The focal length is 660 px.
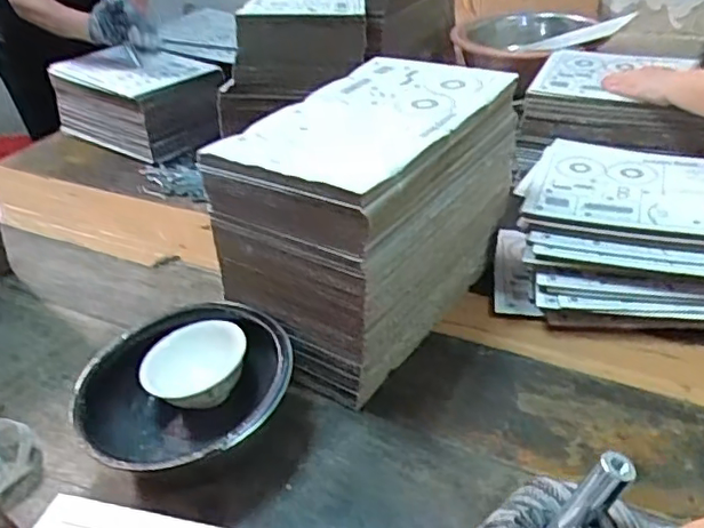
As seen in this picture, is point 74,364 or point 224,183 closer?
point 224,183

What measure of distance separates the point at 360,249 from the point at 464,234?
0.813 feet

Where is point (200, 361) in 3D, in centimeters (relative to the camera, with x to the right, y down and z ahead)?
(-18.2, 11.8, 79.9)

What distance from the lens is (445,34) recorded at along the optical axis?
1839 mm

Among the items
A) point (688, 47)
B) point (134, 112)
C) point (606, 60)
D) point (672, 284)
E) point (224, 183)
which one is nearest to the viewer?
point (224, 183)

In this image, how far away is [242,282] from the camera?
824mm

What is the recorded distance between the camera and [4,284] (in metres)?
1.114

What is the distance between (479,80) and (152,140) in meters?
0.834

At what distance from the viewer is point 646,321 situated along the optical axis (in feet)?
2.865

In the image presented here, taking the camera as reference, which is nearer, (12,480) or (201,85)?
(12,480)

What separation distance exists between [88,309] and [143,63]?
0.806 meters

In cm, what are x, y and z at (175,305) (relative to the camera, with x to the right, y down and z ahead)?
(-27.6, 6.5, 103.7)

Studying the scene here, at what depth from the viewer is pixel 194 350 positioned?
2.695 feet

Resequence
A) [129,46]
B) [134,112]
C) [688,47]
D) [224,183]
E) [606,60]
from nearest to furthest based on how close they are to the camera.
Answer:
[224,183], [606,60], [134,112], [129,46], [688,47]

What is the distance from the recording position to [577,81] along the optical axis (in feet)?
3.976

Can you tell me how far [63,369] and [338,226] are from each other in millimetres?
504

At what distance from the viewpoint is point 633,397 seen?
31.21 inches

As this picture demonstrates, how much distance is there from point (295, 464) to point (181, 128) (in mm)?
995

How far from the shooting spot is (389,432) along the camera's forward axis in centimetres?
77.9

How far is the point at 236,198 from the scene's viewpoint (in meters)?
0.744

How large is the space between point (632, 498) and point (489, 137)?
17.87 inches

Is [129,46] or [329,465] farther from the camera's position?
[129,46]

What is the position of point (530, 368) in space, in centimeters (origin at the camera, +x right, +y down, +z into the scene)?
(22.8, 13.3, 84.7)
